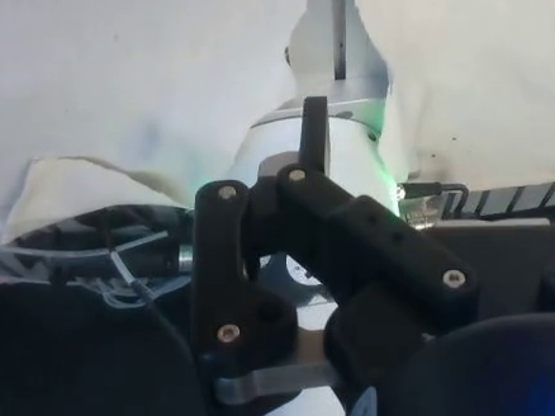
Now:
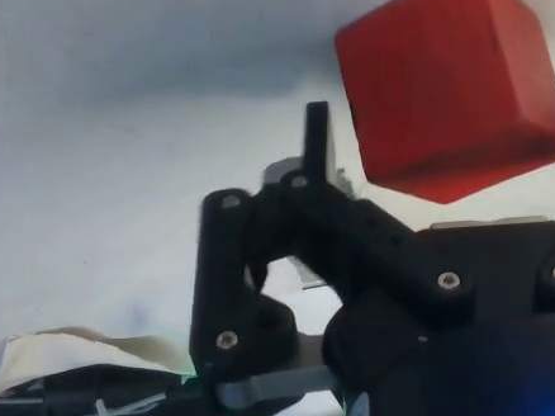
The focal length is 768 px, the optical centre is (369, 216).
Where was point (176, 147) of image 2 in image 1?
out of view
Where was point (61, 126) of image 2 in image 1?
out of view
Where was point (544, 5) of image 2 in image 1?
out of view
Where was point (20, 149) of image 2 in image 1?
out of view
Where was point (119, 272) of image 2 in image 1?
[142, 64]
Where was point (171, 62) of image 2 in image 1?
out of view
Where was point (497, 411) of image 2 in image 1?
on the gripper
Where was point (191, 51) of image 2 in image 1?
out of view
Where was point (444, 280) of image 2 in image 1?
moved
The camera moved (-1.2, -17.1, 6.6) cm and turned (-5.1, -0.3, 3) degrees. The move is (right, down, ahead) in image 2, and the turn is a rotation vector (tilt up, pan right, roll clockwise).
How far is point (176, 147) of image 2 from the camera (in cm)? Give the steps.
Same point in image 1: out of view, so can't triangulate
Estimated depth: about 29.4 cm
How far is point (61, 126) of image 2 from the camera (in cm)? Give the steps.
Same point in image 1: out of view, so can't triangulate
Estimated depth: about 25.8 cm
